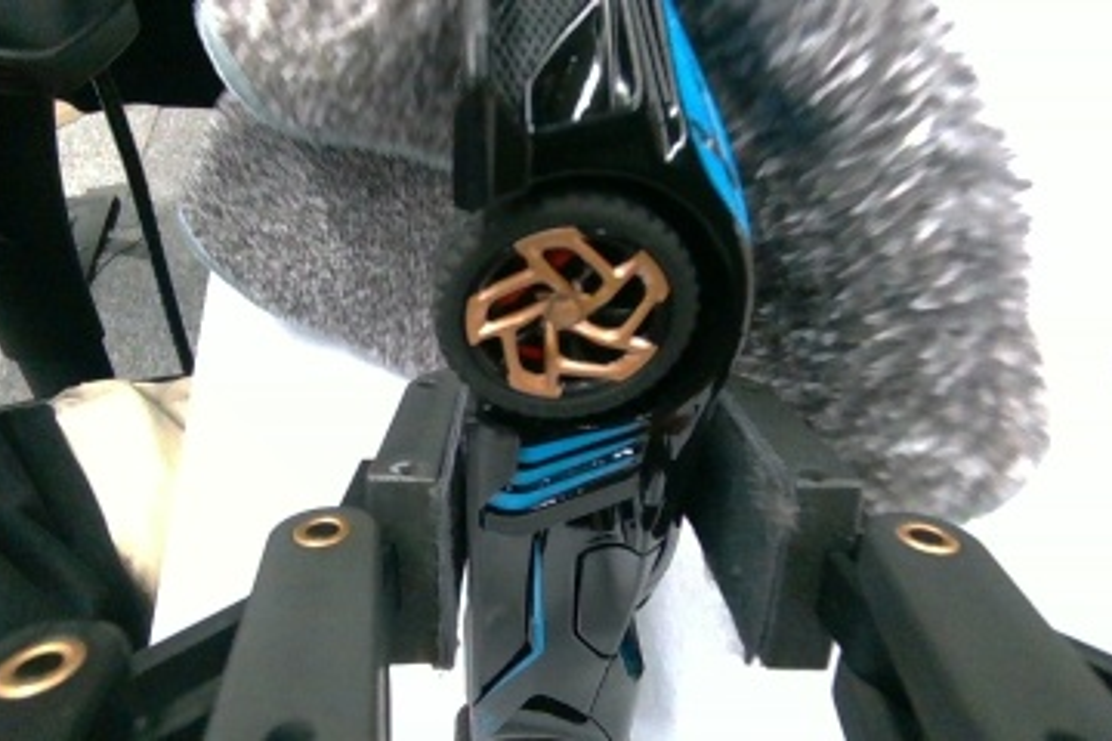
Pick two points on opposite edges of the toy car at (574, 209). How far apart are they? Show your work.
Physical span: about 2.8 cm
Edges: (467, 209), (745, 209)
Apparent span = 745 - 467 = 278 px
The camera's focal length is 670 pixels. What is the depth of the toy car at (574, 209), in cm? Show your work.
Distance = focal length * physical span / apparent span = 670 * 2.8 / 278 = 6.7 cm
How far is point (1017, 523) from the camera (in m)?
0.18
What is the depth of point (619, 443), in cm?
7.9
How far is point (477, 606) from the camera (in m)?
0.09
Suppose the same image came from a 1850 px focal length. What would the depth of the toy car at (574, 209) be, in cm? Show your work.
Distance = focal length * physical span / apparent span = 1850 * 2.8 / 278 = 18.6 cm
